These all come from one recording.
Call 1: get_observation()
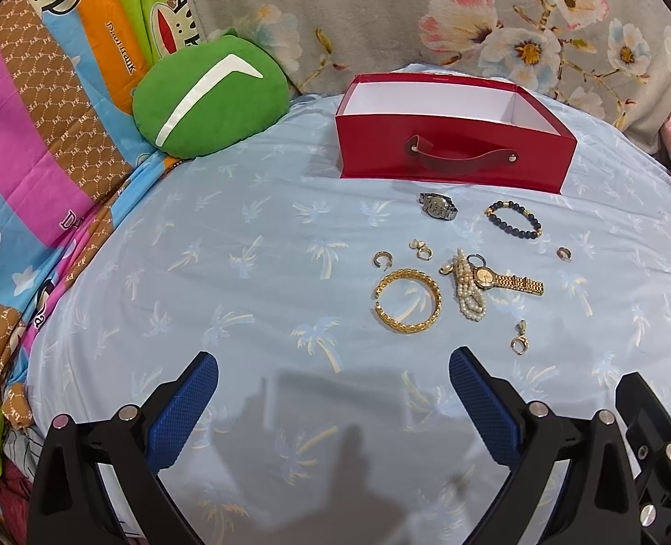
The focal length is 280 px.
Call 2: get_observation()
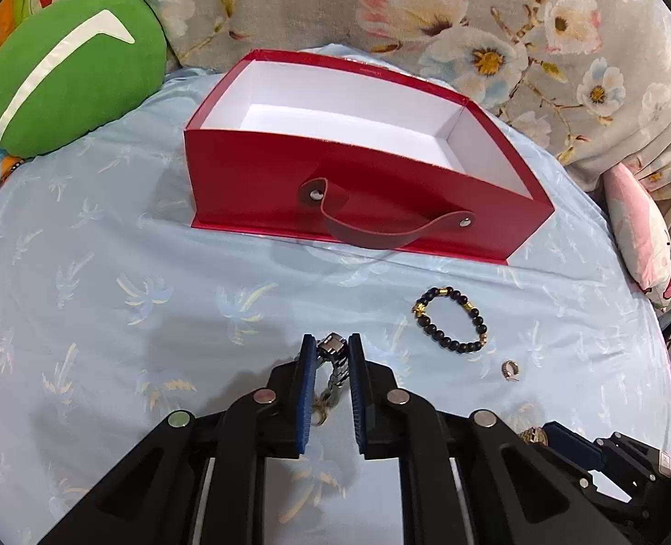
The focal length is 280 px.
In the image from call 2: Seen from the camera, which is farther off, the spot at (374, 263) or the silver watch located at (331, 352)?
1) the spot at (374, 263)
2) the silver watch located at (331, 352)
1
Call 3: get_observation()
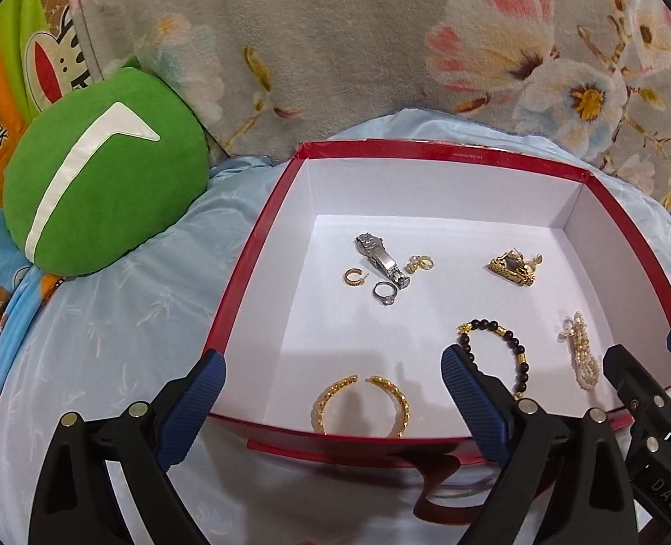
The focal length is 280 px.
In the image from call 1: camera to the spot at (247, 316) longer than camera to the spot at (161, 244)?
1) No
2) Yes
1
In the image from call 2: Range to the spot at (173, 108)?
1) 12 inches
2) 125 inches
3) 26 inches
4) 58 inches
1
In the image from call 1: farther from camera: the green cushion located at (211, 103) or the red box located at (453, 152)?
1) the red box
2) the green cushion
2
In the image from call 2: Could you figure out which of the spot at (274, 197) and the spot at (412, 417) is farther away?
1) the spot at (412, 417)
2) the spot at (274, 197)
2
